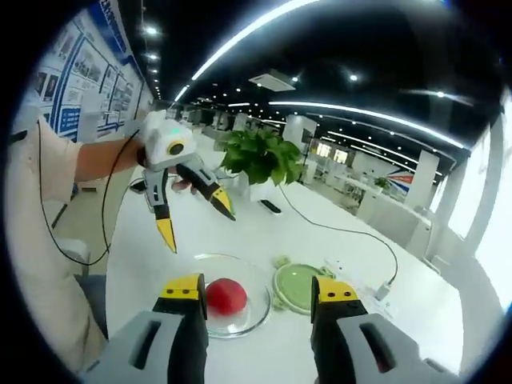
**Suppose a lens blur is added that grows stronger with distance from the camera. Which of the plant or the tomato at (226, 296) would be less blurred?**
The tomato

**In a Cartesian frame with y pointing up over the image, would subtracting the y of the plant from the y of the tomato at (226, 296) give a negative or positive number?**
Negative

